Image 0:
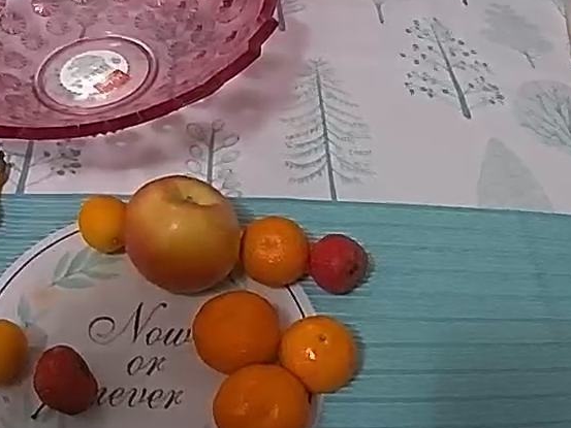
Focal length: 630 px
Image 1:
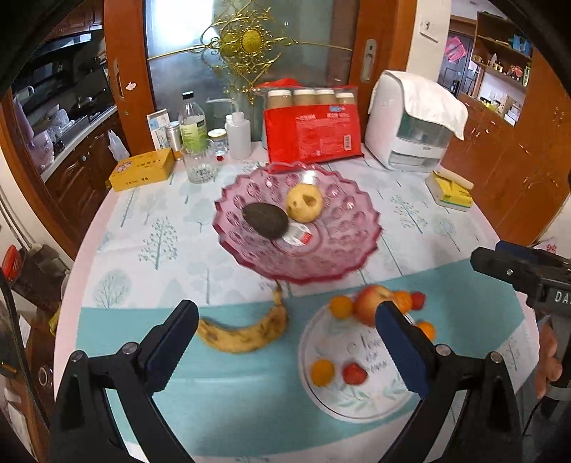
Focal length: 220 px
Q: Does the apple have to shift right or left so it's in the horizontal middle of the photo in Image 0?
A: Right.
